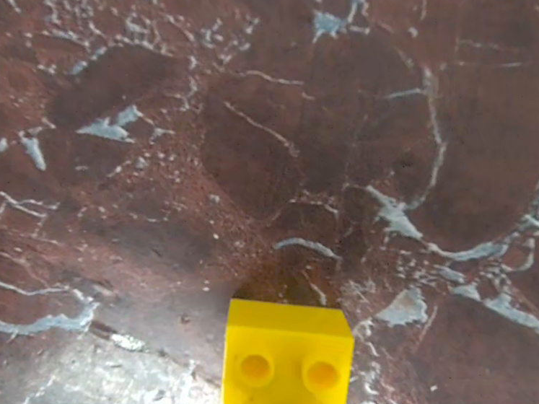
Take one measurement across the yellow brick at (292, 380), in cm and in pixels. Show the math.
Real span: about 3.1 cm
Edge pixels: (223, 374), (348, 385)
Span in the image = sqrt((348 - 223)^2 + (385 - 374)^2) = 125 px
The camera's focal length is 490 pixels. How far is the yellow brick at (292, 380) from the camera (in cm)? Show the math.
Distance from the camera = focal length * real span / span in the image = 490 * 3.1 / 125 = 12.2 cm
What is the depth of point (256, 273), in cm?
13.6
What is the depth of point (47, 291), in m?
0.137
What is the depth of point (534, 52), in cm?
12.5
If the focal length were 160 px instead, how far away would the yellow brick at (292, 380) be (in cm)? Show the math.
Distance from the camera = focal length * real span / span in the image = 160 * 3.1 / 125 = 4.0 cm
